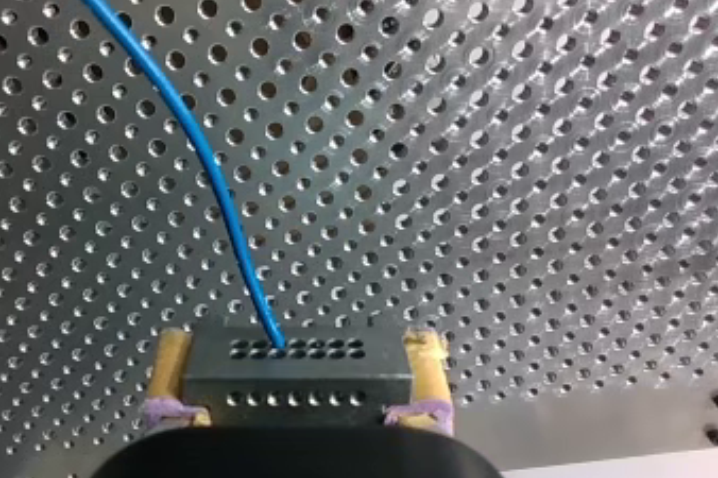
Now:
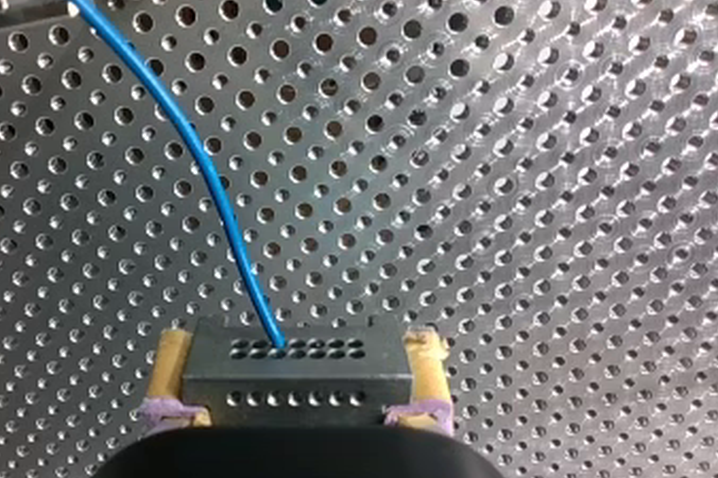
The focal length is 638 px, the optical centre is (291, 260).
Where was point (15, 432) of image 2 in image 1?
[12, 420]
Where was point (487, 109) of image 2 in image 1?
out of view
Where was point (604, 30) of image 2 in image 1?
out of view
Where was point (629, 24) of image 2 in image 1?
out of view
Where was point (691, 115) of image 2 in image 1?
out of view
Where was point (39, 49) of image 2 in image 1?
out of view
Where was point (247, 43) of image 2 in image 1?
out of view
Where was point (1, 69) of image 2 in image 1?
out of view
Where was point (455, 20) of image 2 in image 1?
out of view
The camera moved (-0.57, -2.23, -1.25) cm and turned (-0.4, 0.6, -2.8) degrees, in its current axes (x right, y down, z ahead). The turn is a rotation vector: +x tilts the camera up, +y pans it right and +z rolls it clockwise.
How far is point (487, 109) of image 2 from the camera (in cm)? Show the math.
In image 1: out of view, so can't triangulate
Estimated depth ≈ 30.3 cm
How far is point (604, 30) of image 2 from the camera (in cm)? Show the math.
In image 1: out of view, so can't triangulate
Estimated depth ≈ 28.7 cm
